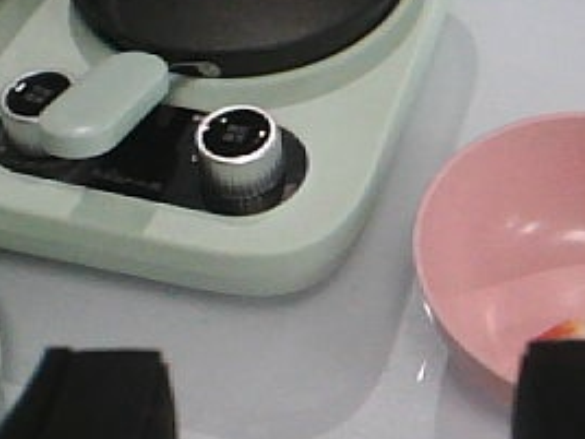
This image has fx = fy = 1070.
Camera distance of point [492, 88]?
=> 20.4 inches
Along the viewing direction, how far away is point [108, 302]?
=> 18.0 inches
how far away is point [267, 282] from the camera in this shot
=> 16.0 inches
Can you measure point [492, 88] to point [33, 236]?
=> 9.0 inches
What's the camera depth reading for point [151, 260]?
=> 16.2 inches
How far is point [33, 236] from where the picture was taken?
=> 16.9 inches
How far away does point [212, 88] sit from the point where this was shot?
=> 17.7 inches
